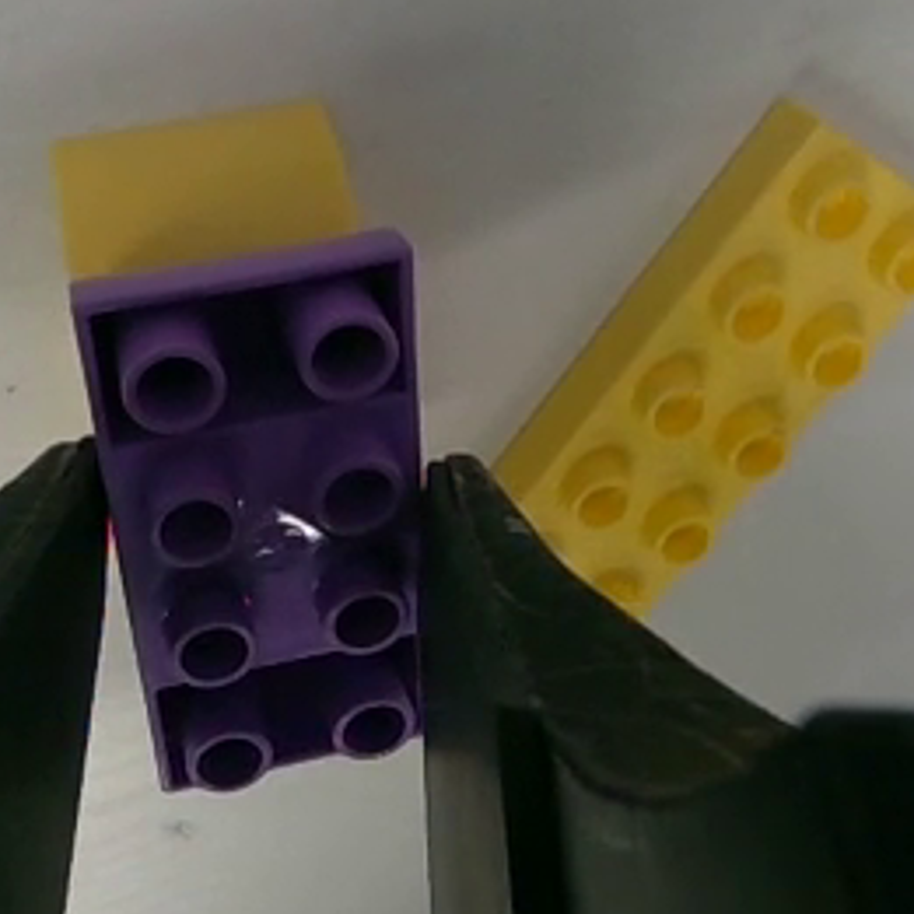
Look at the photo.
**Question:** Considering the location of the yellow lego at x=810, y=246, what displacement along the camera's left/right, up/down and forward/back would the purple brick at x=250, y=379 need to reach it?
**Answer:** 0.069 m to the right; 0.015 m up; 0.044 m forward.

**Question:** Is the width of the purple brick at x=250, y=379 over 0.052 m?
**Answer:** No.

